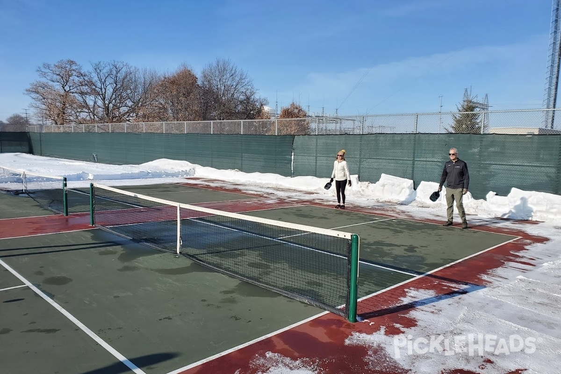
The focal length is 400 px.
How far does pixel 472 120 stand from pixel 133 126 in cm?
2525

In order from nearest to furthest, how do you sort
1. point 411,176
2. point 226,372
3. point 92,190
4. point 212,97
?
point 226,372 → point 92,190 → point 411,176 → point 212,97

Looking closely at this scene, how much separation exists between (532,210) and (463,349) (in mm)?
9714

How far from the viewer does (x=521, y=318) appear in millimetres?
4785

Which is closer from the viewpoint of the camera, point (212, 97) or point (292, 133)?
point (292, 133)

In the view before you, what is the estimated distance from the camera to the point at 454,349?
3984mm

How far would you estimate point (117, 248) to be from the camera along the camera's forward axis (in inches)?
298

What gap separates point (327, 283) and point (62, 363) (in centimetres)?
354

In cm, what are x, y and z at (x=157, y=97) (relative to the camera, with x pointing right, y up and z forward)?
(-1289, 945, 4197)

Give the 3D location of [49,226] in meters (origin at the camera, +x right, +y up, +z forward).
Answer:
(-5.44, -0.92, 9.41)

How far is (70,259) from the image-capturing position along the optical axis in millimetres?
6785

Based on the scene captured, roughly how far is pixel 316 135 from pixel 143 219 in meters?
10.6

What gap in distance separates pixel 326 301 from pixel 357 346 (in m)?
1.21

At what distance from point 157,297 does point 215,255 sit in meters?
2.15

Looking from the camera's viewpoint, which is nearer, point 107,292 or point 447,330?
point 447,330

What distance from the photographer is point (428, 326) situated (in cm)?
453

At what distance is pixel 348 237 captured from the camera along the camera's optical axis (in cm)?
464

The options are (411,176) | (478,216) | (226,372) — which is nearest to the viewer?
(226,372)

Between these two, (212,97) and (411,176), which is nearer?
(411,176)

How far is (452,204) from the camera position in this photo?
1035 centimetres

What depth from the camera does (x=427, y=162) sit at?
600 inches

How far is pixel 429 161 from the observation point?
15.2 meters

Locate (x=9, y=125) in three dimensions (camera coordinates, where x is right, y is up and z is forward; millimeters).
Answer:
(-32190, 7249, 47469)
